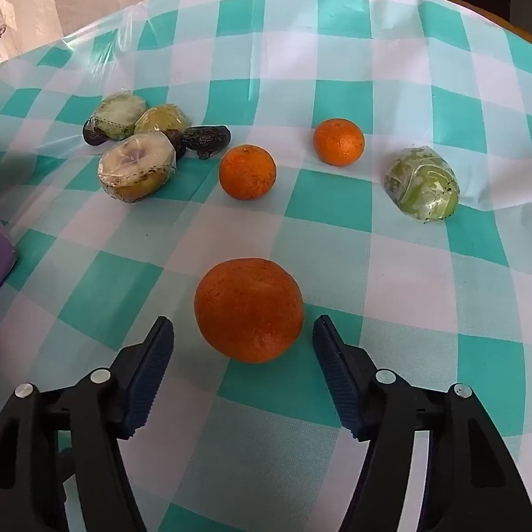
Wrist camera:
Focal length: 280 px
Input: Does the orange at pixel <247, 301> have a width above 60 mm?
Output: no
Input: Which direction on screen, down or up, brings the orange at pixel <247, 301> to the dark wrinkled fruit at pixel <207, 140>?
Output: up
Input: quick depth q: does the orange at pixel <247, 301> need to go farther from the cam or closer to the cam to get to the dark wrinkled fruit at pixel <207, 140>?
Output: farther
